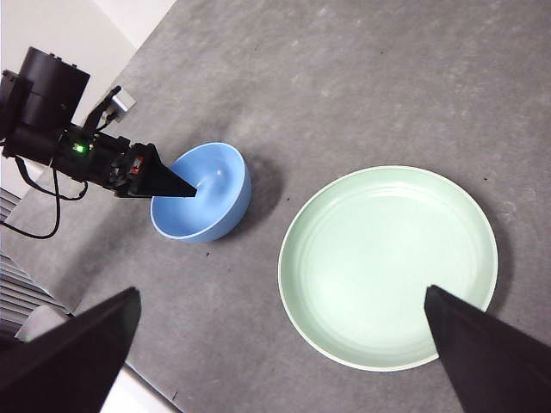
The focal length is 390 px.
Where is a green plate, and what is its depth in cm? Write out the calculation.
Position in the image: (389, 231)
Endpoints: (309, 343), (463, 189)
Size in the image = sqrt((463 - 309)**2 + (343 - 189)**2) = 218 px
Real size ~ 19.6 cm
Distance = focal length * real size / size in the image = 390 * 19.6 / 218 = 35.1 cm
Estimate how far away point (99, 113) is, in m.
0.43
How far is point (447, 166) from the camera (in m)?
0.40
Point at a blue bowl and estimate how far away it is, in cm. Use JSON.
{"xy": [213, 167], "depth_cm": 51.0}
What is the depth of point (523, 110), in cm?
39.1
